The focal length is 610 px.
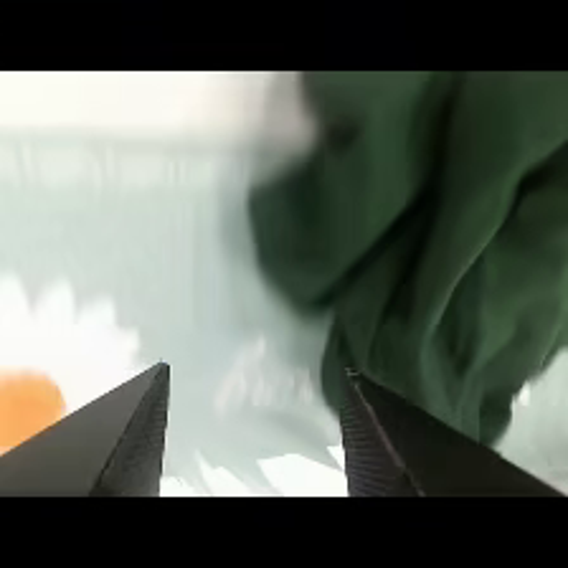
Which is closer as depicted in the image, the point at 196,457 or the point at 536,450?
the point at 196,457

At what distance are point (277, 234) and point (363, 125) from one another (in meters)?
0.072

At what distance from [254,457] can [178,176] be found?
0.155m

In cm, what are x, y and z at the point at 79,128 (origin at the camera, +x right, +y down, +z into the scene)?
(-8.3, -7.4, 27.2)

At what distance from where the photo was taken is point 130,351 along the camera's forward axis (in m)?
0.289

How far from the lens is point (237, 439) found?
12.77 inches

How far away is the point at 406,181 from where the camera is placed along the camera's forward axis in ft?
1.080

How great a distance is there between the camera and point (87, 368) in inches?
10.98

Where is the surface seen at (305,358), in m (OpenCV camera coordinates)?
(0.023, 0.036, 0.341)

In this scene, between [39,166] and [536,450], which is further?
[536,450]

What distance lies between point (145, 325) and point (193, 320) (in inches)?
0.99

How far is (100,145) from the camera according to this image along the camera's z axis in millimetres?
277

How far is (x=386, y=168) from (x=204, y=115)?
0.100 metres

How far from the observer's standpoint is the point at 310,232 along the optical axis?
0.331 metres

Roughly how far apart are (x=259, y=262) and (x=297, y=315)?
0.126 ft

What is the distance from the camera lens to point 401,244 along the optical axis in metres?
0.341

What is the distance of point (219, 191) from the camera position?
308 mm

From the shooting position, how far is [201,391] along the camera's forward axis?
310 mm

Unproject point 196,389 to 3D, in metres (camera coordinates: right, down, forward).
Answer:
(-0.034, 0.048, 0.308)

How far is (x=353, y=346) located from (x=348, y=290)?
0.105 feet
